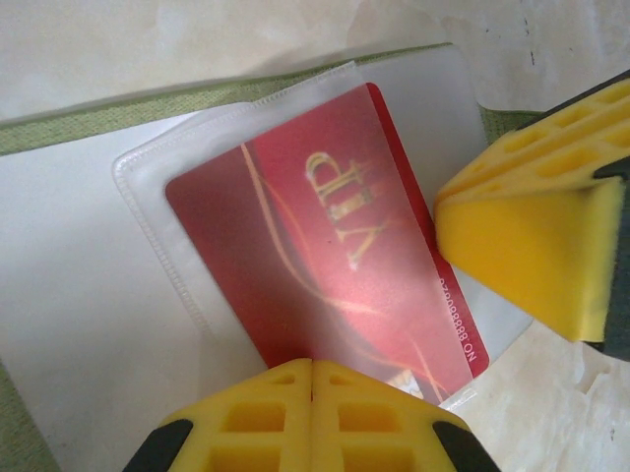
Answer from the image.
Q: In the gripper's own coordinates, how far up or down is the red plastic VIP card located at (325,246) from its approach axis?
A: 2.9cm up
Q: Find the distance between the red plastic VIP card located at (325,246) and the camera.
A: 9.4cm
Q: How big is the sideways gap from the hand to the red plastic VIP card located at (325,246), and which way?
A: 0.3cm to the right
